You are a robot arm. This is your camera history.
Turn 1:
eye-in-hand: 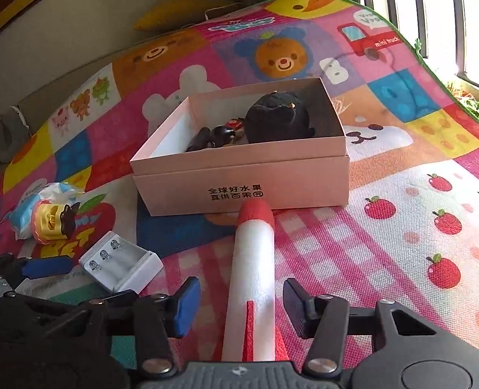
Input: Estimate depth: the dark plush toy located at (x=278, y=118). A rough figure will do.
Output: 26cm
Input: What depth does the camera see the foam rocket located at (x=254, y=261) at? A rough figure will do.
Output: 17cm
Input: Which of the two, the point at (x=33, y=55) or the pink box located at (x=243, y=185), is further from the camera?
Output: The point at (x=33, y=55)
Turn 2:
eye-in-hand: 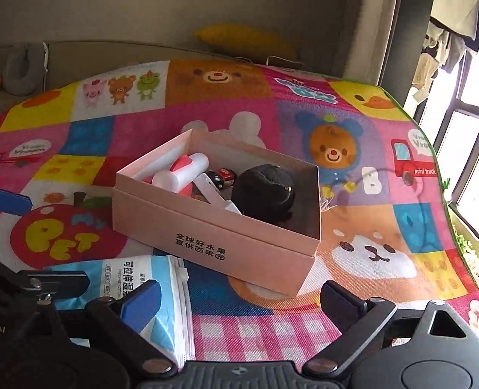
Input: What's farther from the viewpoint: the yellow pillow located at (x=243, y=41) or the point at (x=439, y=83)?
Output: The point at (x=439, y=83)
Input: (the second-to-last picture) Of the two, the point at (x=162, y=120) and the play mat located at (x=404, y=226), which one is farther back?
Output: The point at (x=162, y=120)
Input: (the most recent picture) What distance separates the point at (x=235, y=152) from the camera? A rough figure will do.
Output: 41cm
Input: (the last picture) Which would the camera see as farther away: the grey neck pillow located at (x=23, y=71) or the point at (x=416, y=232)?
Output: The grey neck pillow located at (x=23, y=71)
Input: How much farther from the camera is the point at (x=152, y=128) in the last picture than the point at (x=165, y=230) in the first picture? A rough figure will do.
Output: 19cm
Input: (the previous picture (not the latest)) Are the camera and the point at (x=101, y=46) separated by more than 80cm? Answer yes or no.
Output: Yes
